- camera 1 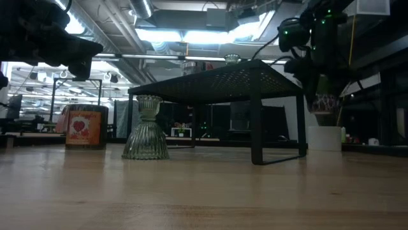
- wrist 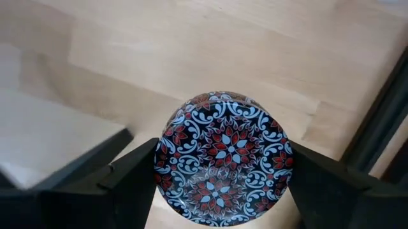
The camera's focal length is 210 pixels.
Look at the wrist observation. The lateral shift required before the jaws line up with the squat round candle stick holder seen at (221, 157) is 0.3 cm to the left.
